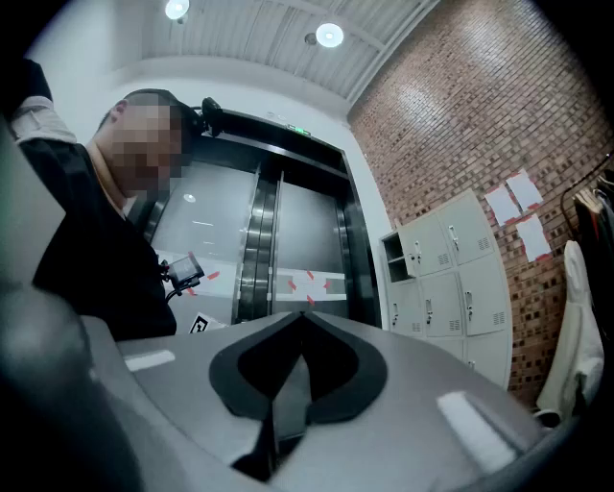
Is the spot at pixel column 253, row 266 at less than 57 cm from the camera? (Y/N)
N

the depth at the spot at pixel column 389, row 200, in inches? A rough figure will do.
67 in

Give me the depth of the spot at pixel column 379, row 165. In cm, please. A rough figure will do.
189 cm

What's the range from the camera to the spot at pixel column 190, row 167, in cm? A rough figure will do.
105 cm

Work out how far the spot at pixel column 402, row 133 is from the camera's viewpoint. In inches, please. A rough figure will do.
58 in

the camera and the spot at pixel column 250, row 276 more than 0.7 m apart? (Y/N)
Y

